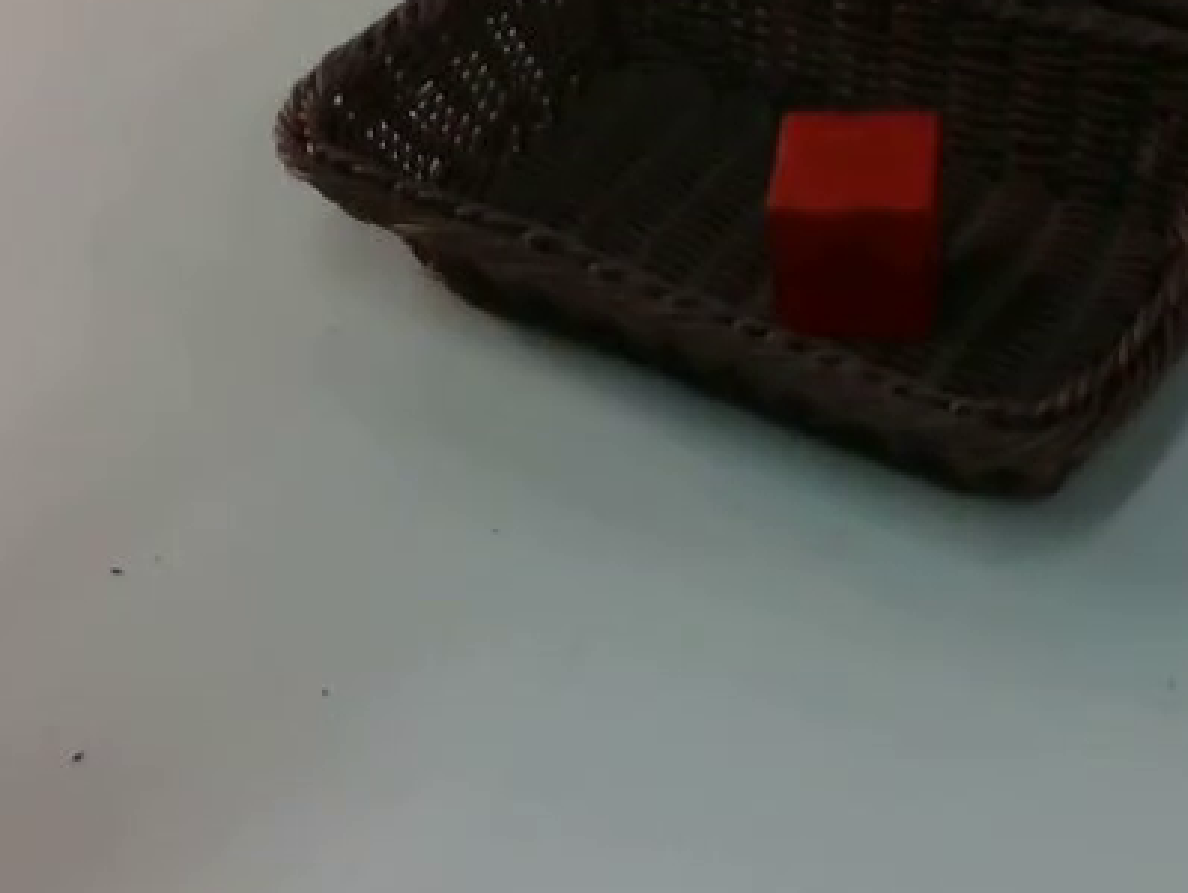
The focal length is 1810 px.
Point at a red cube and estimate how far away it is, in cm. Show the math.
Position in the image: (855, 171)
Edge pixels: (853, 114), (853, 335)
Apparent size = 335 − 114 = 221 px
Physical size ≈ 6.7 cm
Distance from the camera = focal length × physical size / apparent size = 1810 × 6.7 / 221 = 54.9 cm
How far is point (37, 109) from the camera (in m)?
0.69
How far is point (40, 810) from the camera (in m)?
0.47
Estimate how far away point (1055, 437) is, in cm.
47.1
